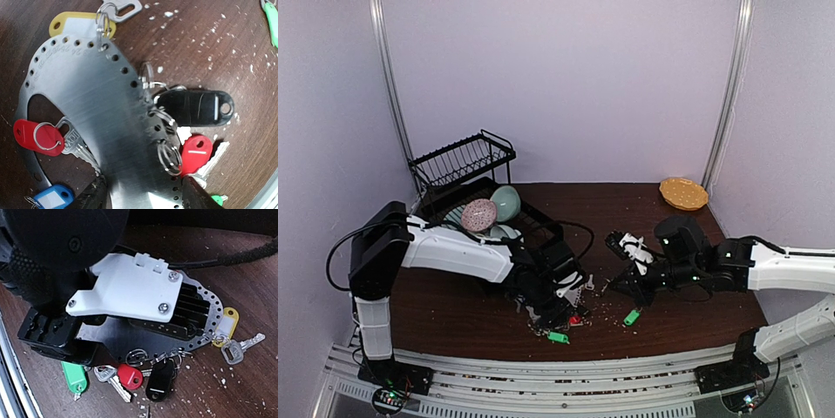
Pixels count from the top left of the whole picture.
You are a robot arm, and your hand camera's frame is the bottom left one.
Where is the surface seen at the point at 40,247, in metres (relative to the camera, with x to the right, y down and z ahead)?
(-0.033, -0.022, 0.076)

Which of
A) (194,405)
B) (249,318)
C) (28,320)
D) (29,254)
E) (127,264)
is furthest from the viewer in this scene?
(249,318)

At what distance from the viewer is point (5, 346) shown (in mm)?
297

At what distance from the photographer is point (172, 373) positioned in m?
0.24

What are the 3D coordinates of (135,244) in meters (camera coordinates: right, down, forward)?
(-0.005, -0.095, 0.330)

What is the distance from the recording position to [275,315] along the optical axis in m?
0.25

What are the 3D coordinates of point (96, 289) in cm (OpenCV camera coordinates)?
(-2.8, -1.6, 15.8)

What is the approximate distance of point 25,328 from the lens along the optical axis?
0.637 feet

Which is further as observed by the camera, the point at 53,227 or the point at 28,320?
the point at 28,320

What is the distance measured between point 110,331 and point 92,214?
19.8 cm

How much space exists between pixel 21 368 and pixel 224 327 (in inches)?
9.65

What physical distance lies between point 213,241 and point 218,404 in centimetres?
20.6

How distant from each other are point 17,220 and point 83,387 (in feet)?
0.71

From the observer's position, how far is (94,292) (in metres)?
0.16

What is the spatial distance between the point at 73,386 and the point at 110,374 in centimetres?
4.4

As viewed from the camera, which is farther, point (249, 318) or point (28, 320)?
point (249, 318)

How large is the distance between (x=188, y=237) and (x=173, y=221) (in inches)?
1.43

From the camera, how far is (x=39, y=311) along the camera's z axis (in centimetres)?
18.0

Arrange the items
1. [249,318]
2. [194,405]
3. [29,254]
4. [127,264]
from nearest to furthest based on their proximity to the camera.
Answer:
1. [29,254]
2. [127,264]
3. [194,405]
4. [249,318]

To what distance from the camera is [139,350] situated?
263mm

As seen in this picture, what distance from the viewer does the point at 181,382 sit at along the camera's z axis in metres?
0.24

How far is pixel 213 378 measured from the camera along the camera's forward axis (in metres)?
0.24

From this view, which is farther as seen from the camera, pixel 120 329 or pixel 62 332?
pixel 120 329
